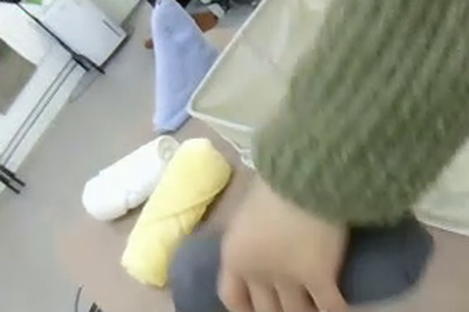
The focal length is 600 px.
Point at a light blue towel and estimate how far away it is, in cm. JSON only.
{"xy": [185, 56], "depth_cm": 107.5}
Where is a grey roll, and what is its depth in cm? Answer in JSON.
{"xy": [387, 258], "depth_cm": 40.3}
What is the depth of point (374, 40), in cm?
32.1
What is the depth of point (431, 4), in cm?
31.2
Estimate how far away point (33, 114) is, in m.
4.139
